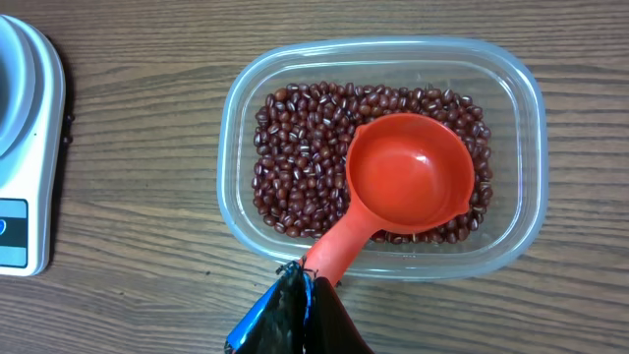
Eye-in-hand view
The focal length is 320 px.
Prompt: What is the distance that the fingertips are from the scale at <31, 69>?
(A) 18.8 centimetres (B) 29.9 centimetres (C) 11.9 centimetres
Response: B

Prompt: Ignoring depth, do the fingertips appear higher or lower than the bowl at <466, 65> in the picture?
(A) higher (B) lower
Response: B

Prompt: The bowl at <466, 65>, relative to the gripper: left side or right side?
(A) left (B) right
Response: B

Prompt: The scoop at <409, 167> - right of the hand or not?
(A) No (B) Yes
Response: B

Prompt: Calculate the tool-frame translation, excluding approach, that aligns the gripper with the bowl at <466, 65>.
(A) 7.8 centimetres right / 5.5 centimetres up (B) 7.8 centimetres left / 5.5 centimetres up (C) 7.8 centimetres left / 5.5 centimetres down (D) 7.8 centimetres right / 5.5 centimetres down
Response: A

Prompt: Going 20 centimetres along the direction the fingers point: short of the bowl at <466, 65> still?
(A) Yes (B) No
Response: B

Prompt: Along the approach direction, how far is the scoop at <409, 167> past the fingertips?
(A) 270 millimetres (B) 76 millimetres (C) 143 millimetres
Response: B

